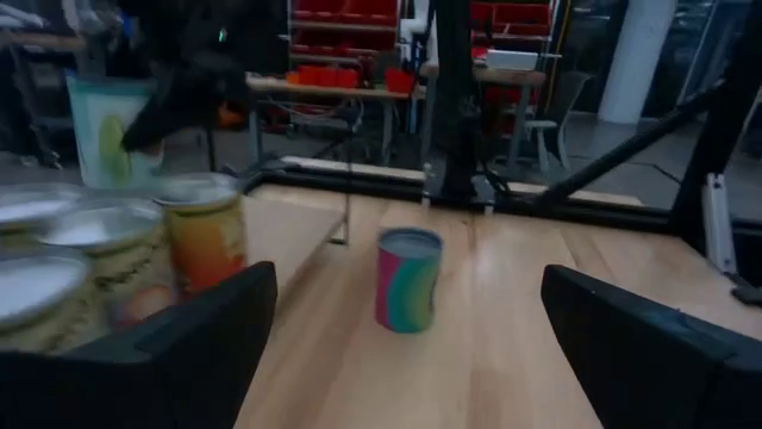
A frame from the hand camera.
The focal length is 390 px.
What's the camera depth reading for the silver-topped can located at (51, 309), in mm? 175 mm or so.
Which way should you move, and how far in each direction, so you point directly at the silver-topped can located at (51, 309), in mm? Shift it 162 mm to the left and 44 mm down.
